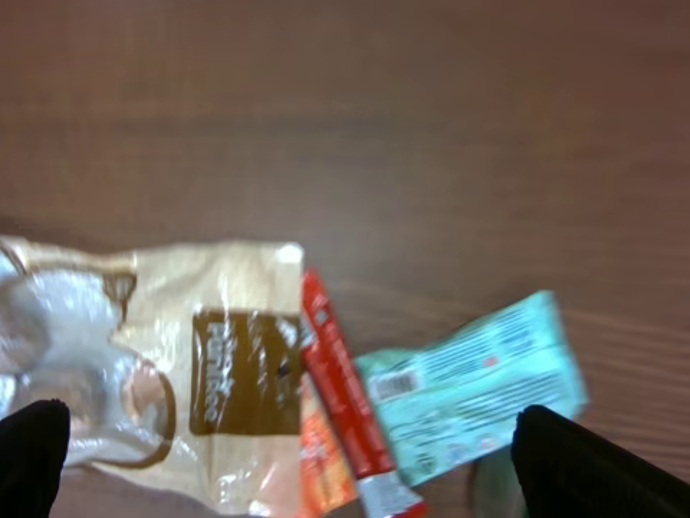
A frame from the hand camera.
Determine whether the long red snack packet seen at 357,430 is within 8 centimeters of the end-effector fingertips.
no
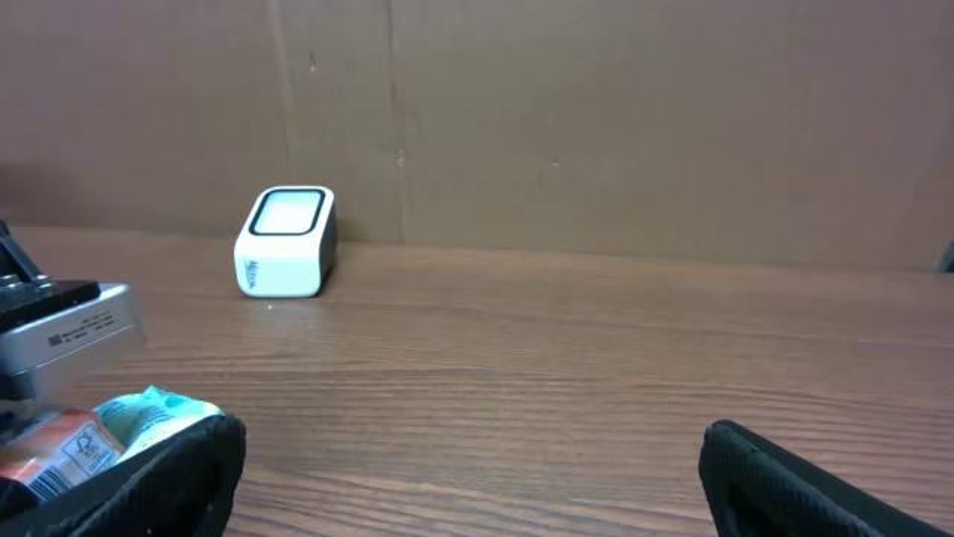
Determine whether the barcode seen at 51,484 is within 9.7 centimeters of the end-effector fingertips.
no
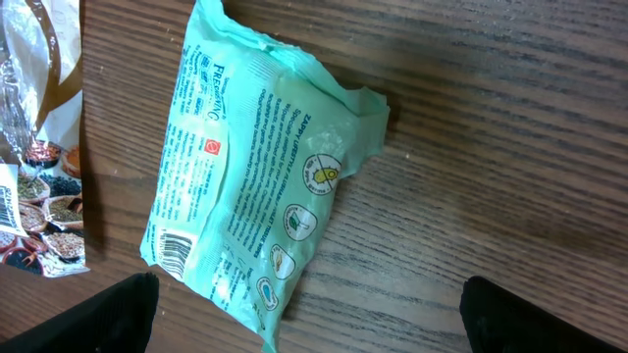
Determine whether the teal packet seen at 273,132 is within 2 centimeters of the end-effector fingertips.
no
